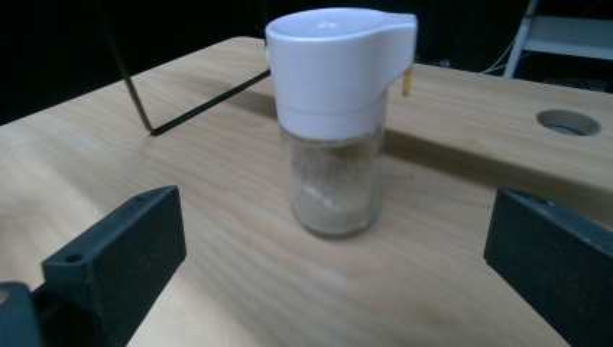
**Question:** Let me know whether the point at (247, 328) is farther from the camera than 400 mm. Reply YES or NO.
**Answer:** NO.

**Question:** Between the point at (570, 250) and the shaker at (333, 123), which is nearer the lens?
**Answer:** point at (570, 250)

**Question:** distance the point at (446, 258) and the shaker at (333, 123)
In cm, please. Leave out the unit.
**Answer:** 12.8

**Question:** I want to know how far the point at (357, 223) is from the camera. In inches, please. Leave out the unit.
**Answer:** 9.5

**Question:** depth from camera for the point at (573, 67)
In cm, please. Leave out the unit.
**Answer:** 150.5

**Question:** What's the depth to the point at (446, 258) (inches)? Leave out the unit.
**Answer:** 8.8

